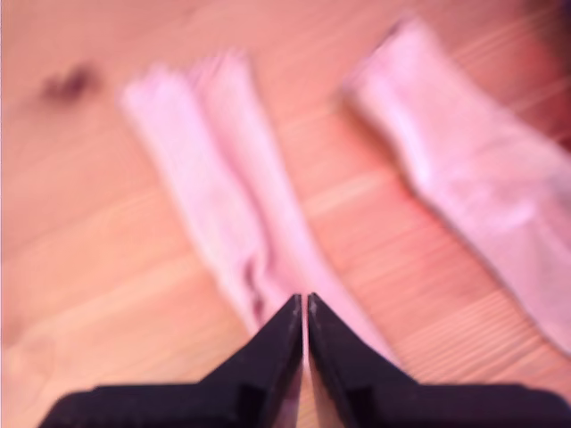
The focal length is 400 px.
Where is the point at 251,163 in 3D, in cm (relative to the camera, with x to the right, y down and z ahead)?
(-2.4, -3.2, 23.6)

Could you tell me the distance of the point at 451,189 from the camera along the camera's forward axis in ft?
0.753

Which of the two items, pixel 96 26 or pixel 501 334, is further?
pixel 96 26

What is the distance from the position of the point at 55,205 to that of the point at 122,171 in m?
0.044

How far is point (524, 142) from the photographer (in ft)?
0.790

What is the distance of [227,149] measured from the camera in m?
0.238

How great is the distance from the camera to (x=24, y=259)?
0.238 metres

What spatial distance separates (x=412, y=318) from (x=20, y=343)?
22.6 centimetres

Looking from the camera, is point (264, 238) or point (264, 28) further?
point (264, 28)

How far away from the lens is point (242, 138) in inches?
9.35

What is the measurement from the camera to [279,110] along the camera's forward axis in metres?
0.249

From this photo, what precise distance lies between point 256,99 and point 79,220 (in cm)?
12.8

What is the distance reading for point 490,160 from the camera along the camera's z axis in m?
0.237

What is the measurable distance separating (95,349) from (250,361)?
18.1 centimetres

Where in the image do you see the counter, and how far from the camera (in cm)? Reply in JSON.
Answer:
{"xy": [80, 294], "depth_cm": 23.5}

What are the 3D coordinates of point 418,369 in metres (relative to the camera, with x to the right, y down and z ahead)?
(0.072, 0.085, 0.229)

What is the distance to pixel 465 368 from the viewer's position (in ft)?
0.753
